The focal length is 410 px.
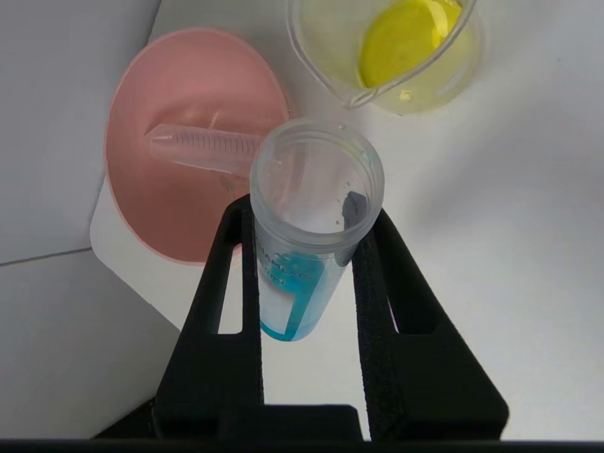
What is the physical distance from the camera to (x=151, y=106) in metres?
0.294

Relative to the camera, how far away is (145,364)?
66.3 centimetres

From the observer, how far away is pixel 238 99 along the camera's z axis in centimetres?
30.1

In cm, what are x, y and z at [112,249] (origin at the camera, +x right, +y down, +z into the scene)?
(-19.3, 2.3, 39.9)

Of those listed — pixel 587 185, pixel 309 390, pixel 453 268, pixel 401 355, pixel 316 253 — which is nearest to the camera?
pixel 401 355

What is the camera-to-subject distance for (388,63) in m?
0.269

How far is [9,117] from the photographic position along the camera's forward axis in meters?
0.278

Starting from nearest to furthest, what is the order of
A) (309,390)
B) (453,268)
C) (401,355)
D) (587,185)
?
(401,355) < (587,185) < (453,268) < (309,390)

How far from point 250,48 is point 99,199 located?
10.11 inches

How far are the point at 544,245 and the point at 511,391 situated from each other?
97 millimetres

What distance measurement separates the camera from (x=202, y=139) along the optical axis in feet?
0.933

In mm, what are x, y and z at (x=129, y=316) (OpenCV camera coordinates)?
(-242, 126, 549)

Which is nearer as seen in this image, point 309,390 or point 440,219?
point 440,219

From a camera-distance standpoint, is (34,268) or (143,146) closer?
(143,146)

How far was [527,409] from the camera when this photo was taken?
270mm

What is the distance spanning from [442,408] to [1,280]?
39.9 centimetres

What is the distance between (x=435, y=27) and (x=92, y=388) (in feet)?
1.972

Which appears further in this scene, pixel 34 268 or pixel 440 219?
pixel 34 268

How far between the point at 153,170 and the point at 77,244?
160mm

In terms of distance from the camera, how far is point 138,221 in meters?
0.285

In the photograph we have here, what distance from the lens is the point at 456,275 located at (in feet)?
0.913

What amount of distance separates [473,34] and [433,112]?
0.050 metres

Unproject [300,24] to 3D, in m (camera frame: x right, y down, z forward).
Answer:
(-0.002, -0.147, 0.294)
